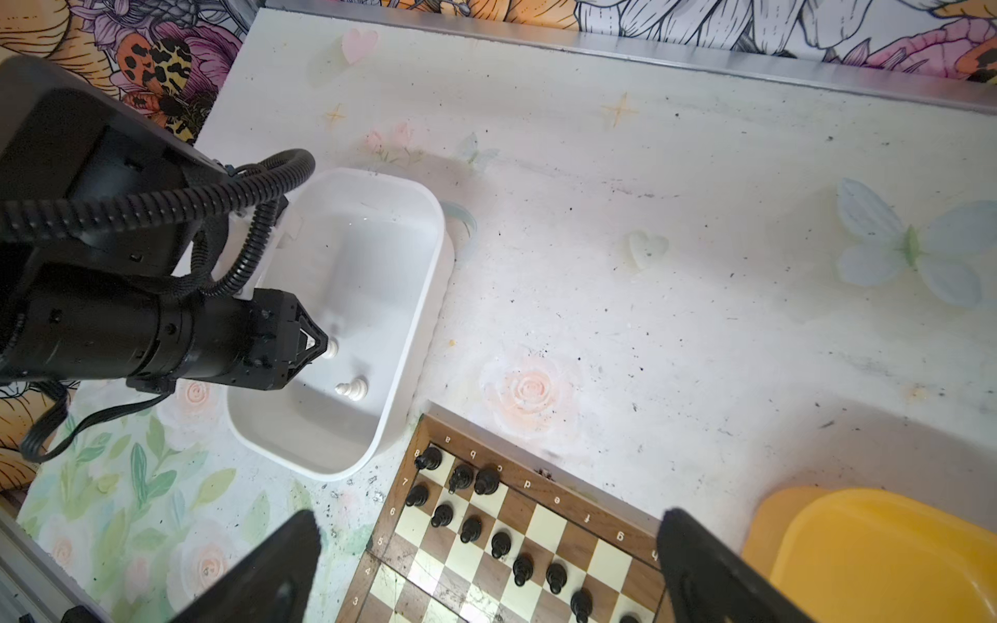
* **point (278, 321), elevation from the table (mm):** 121
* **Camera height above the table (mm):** 319
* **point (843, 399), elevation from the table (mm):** 0
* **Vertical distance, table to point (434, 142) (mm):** 0
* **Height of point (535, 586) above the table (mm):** 16
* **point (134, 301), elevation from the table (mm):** 193
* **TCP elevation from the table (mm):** 220
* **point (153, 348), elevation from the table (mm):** 180
